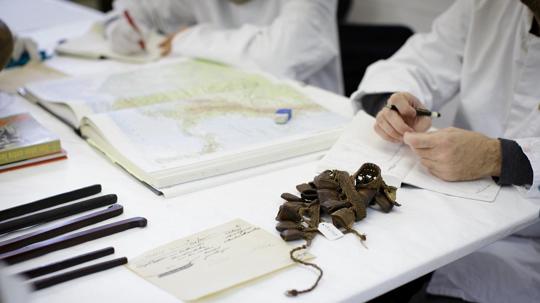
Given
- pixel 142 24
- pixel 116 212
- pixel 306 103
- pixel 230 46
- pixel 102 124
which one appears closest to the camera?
pixel 116 212

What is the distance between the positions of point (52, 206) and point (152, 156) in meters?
0.21

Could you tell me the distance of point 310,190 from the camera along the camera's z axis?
796 mm

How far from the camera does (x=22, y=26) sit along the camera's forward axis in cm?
216

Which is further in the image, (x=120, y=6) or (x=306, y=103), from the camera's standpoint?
(x=120, y=6)

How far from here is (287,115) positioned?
1.10 metres

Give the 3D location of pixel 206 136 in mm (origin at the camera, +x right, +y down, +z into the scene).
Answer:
(-143, -33, 1017)

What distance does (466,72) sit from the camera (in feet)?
4.20

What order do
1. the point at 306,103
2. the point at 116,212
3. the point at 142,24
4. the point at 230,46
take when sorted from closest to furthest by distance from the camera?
1. the point at 116,212
2. the point at 306,103
3. the point at 230,46
4. the point at 142,24

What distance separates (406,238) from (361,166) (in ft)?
0.51

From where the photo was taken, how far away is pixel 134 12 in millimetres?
2113

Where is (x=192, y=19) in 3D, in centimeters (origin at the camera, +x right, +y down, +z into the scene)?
(-38, -64, 218)

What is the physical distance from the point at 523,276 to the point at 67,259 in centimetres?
96

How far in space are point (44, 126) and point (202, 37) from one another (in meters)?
0.77

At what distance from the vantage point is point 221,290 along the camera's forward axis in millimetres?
592

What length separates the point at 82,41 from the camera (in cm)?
188

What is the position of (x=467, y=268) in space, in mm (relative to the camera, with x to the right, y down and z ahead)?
(492, 292, 1124)

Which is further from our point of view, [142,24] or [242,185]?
[142,24]

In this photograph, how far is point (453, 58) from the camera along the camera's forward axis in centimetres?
132

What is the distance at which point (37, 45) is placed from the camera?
179cm

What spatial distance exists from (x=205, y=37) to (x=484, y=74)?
3.29 feet

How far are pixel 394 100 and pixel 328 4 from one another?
87cm
